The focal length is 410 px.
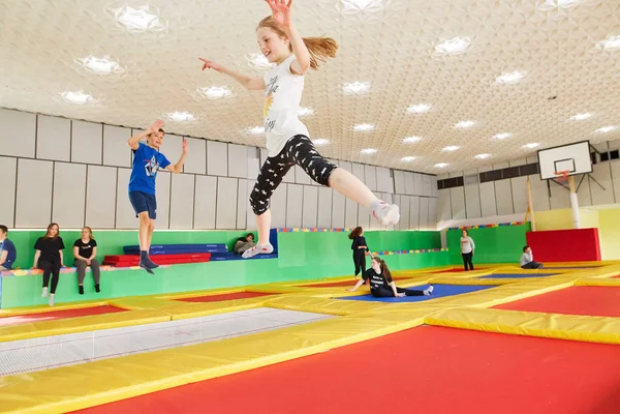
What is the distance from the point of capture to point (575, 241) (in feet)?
40.0

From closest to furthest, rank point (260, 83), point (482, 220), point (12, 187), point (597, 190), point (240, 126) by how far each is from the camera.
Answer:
1. point (260, 83)
2. point (12, 187)
3. point (240, 126)
4. point (597, 190)
5. point (482, 220)

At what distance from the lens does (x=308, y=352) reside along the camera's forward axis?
7.36 ft

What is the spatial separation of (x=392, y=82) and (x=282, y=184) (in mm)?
5091

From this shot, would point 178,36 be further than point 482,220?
No

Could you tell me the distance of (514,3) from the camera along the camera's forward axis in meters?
5.32

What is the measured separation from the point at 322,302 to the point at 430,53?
4368mm

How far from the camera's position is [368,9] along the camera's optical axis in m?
5.26

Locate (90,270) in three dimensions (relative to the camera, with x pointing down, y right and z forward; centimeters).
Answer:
(117, -405, 761)

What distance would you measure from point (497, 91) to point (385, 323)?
6924mm

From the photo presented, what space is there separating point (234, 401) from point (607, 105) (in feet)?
35.3

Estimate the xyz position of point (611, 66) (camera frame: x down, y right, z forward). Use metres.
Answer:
(-2.48, 5.34, 7.32)

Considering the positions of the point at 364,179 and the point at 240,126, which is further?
the point at 364,179

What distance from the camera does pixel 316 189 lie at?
41.5 ft

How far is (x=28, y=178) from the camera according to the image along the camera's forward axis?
7.86m

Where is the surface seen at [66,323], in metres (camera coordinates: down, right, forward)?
(1.04, -2.18, 3.70)

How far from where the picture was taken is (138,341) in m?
3.00

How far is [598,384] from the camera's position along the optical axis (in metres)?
1.57

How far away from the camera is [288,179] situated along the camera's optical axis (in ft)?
39.2

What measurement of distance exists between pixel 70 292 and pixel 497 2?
809cm

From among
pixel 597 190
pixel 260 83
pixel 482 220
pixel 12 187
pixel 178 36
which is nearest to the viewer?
pixel 260 83

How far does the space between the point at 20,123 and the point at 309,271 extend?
7208mm

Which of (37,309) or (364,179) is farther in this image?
(364,179)
